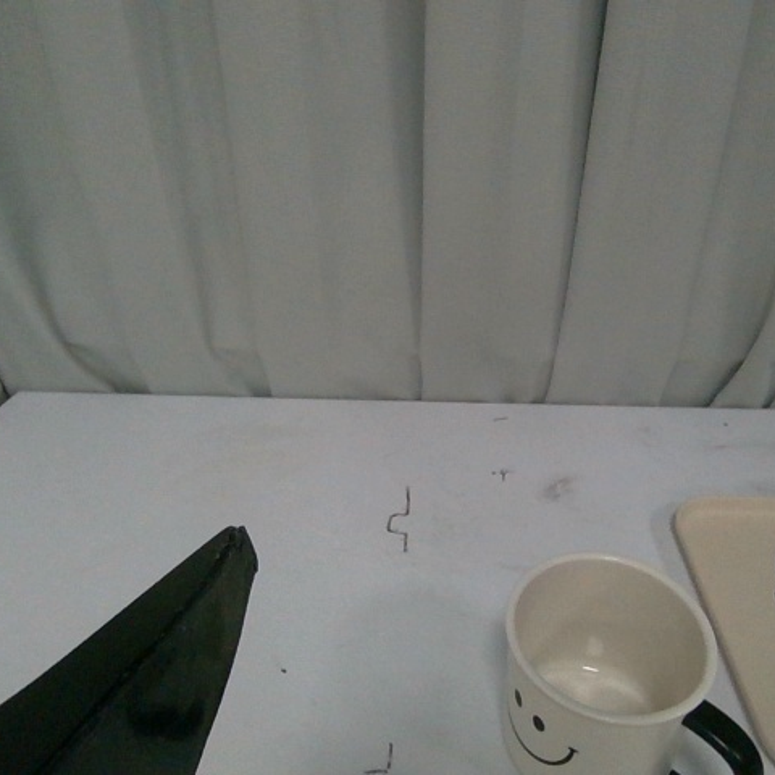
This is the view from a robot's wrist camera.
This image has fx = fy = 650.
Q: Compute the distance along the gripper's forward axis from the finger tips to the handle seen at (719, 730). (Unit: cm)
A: About 8.6 centimeters.
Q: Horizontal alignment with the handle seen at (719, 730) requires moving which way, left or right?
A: Right!
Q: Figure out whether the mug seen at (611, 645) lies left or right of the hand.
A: The mug seen at (611, 645)? right.
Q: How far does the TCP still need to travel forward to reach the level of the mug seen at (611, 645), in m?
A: Roughly 0.171 meters.
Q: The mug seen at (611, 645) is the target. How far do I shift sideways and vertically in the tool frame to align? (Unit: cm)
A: Shift 8.8 centimeters right and 23.9 centimeters down.
